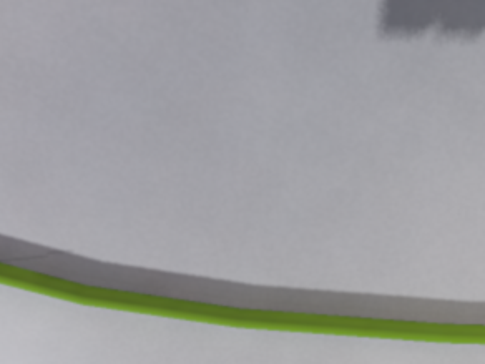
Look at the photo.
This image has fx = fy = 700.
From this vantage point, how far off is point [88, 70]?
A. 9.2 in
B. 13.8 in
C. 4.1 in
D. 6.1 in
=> C.
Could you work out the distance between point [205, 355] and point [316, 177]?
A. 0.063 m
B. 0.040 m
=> B.
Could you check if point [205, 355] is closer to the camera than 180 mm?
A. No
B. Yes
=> B.
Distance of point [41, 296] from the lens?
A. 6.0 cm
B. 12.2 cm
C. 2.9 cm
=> B.
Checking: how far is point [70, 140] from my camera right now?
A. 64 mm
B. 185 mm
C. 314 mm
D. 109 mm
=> D.
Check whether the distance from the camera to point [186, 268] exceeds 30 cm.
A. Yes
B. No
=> B.
